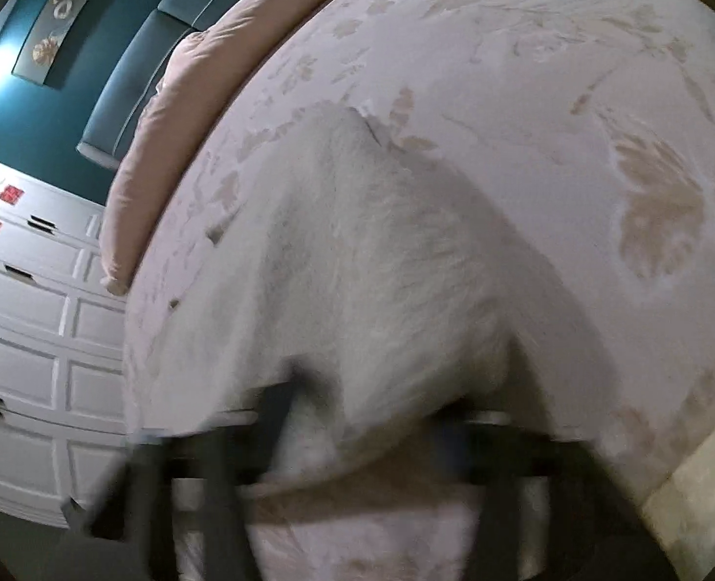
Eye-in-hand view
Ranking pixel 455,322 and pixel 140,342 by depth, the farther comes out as pixel 140,342.
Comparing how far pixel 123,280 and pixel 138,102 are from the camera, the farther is pixel 138,102.
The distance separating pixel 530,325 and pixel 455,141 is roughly 110 millimetres.
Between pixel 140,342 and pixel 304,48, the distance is 681 millimetres.
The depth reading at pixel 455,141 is 151 millimetres.
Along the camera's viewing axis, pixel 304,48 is 387 millimetres out.
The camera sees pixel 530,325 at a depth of 106 millimetres.
